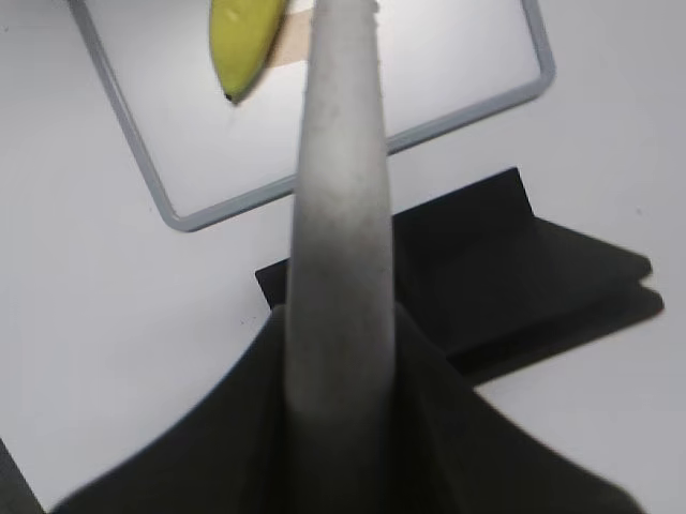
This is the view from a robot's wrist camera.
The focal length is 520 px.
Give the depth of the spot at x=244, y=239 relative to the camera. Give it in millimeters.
Around 299 mm.
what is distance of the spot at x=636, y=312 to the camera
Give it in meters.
Around 0.183 m.
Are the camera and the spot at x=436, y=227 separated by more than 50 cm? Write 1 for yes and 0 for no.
0
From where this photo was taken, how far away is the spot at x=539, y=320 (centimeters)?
Around 18.0 cm.
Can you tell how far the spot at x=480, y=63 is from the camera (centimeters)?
Around 27.4 cm.
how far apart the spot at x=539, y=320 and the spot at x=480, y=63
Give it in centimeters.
Around 15.1 cm.
